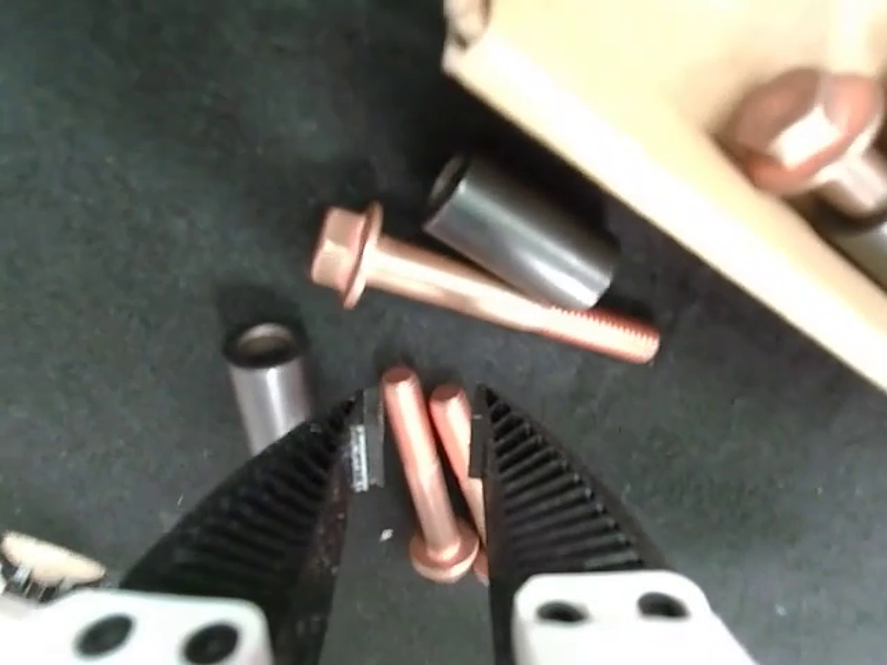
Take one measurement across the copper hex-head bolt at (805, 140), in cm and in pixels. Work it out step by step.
Actual size ≈ 1.8 cm
Edge pixels: (805, 68), (805, 191)
Size in the image = 191 - 68 = 123 px
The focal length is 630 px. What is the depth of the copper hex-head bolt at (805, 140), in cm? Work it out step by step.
Distance from the camera = focal length * actual size / size in the image = 630 * 1.8 / 123 = 9.2 cm
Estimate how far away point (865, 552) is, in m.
0.151
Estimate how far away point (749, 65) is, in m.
0.099
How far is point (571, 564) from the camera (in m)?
0.082
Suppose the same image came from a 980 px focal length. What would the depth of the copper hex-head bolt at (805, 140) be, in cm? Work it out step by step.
Distance from the camera = focal length * actual size / size in the image = 980 * 1.8 / 123 = 14.3 cm
